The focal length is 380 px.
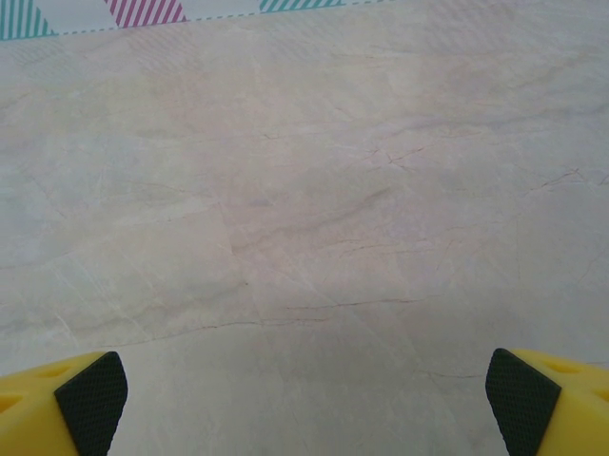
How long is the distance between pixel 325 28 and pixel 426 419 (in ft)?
1.067

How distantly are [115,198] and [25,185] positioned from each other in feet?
0.264

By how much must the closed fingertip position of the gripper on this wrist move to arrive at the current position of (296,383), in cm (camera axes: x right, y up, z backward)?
(-0.3, -3.1, -6.6)

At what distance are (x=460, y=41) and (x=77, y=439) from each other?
341 millimetres

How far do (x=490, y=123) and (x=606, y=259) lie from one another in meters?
0.106

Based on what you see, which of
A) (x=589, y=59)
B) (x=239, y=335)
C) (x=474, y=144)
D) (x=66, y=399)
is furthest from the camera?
(x=589, y=59)

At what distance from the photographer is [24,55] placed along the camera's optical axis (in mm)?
404

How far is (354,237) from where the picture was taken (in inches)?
7.85

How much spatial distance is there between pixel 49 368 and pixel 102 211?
179 millimetres

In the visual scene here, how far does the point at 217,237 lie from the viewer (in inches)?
8.39

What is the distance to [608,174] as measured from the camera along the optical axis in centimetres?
20.0

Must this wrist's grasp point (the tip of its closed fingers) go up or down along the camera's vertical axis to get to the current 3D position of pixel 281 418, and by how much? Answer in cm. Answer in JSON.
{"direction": "down", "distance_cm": 4.2}

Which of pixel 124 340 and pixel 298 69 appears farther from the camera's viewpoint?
pixel 298 69

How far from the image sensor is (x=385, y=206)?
0.209 meters

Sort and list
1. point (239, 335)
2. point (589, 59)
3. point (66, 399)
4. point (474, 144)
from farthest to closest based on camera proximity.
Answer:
1. point (589, 59)
2. point (474, 144)
3. point (239, 335)
4. point (66, 399)

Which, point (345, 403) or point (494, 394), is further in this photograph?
point (345, 403)

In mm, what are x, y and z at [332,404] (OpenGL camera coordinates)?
(13, -72, -152)

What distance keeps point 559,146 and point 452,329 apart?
0.137m

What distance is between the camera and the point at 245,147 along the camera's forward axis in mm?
256

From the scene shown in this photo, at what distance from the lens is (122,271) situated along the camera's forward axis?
0.209m

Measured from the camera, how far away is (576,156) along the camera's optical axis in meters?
0.210

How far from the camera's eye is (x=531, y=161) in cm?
21.3

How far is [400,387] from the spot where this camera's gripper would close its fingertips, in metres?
0.077

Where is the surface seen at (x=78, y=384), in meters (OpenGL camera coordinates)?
(-0.046, -0.032, -0.076)

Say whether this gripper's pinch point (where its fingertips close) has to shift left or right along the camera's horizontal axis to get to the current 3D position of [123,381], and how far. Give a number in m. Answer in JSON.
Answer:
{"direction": "left", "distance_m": 0.046}

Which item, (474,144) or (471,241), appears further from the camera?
(474,144)

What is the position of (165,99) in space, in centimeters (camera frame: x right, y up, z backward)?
(-11.2, 10.8, -30.8)
